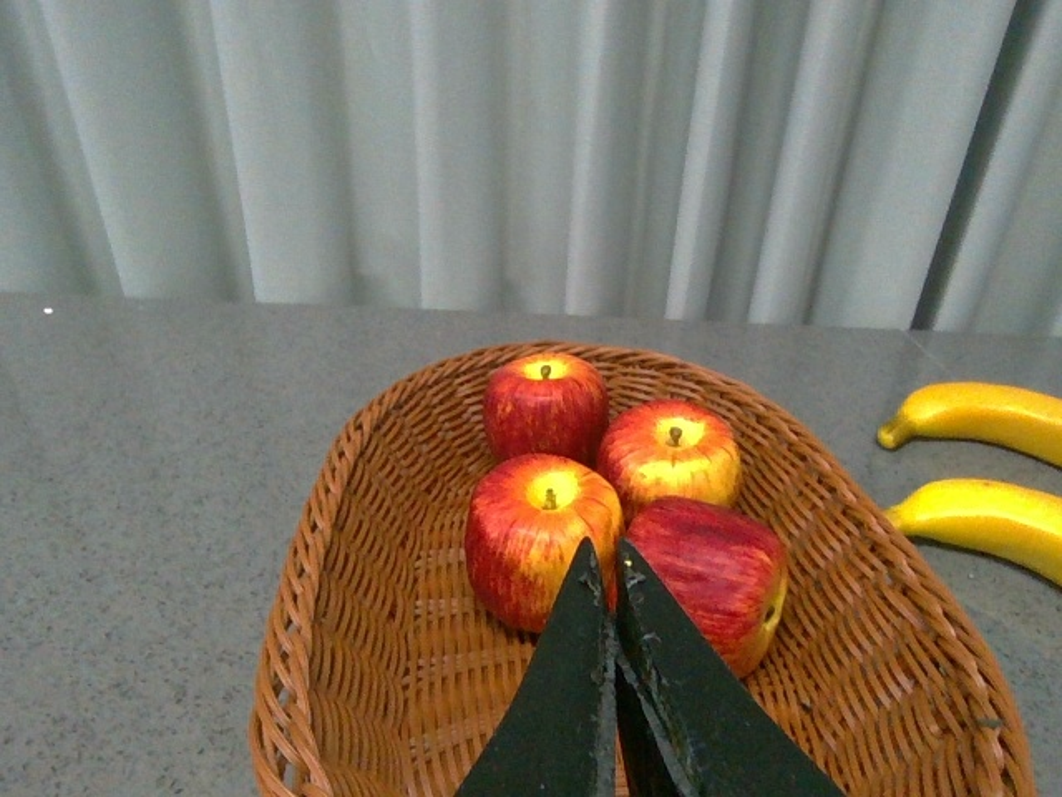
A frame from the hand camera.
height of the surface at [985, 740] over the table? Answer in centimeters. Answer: 6.7 cm
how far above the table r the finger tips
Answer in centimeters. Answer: 17.2 cm
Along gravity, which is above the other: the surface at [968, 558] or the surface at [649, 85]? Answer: the surface at [649, 85]
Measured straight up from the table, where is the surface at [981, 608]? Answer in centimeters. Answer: 0.0 cm
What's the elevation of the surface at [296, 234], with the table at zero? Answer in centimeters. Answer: 6.8 cm
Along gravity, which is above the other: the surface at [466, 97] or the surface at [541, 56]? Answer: the surface at [541, 56]
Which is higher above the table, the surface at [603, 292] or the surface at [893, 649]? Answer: the surface at [893, 649]
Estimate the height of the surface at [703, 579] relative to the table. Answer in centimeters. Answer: 7.2 cm
